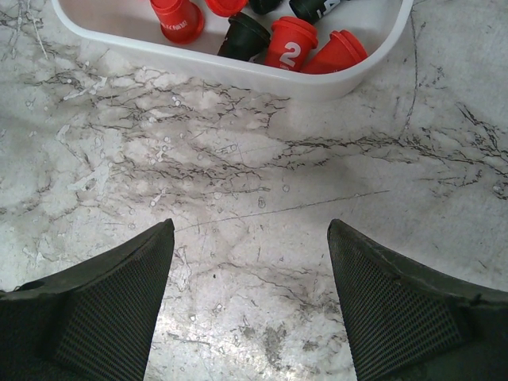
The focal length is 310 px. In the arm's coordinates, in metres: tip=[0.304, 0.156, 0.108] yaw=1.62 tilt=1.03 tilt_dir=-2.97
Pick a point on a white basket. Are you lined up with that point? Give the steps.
White basket: at (124, 24)
Going straight down, the gripper lands at: (272, 233)
Error right in the image ≈ -0.130 m
Error up in the image ≈ 0.185 m
Image right, in the arm's axes = (cos(yaw), sin(yaw)) = (cos(1.62), sin(1.62)) = (-0.049, 0.999)
Image up, in the arm's axes = (-sin(yaw), cos(yaw)) = (-0.999, -0.049)
Move = error right * image right + error up * image up = -0.130 * (-0.049, 0.999) + 0.185 * (-0.999, -0.049) = (-0.178, -0.139) m
New position = tip + move = (0.304, 0.156) + (-0.178, -0.139) = (0.126, 0.017) m
Length of the move = sqrt((-0.178)^2 + (-0.139)^2) = 0.226 m
Lined up (within 0.02 m)? 0.226 >= 0.02, so no
